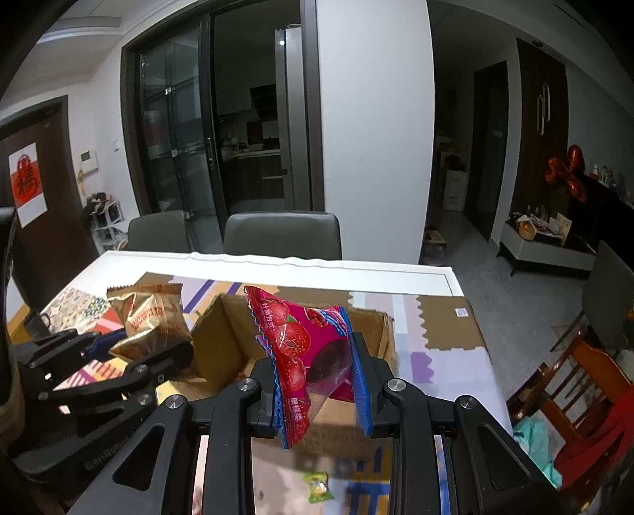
The distance between the lens and point (x=413, y=372) is 0.37 metres.
Depth-wise, of point (x=491, y=287) and point (x=497, y=396), the nearer is point (x=497, y=396).
Point (x=449, y=232) lies at roughly 2.48 metres from the camera.
The z-distance from the camera to point (x=163, y=170) is 1.49 metres.
The z-distance from the camera to point (x=205, y=251) is 1.87 metres.
Judging by eye, point (x=198, y=218) is 1.70 metres from the camera.
The distance separating point (x=205, y=251) and point (x=497, y=396) is roughly 2.05 metres.
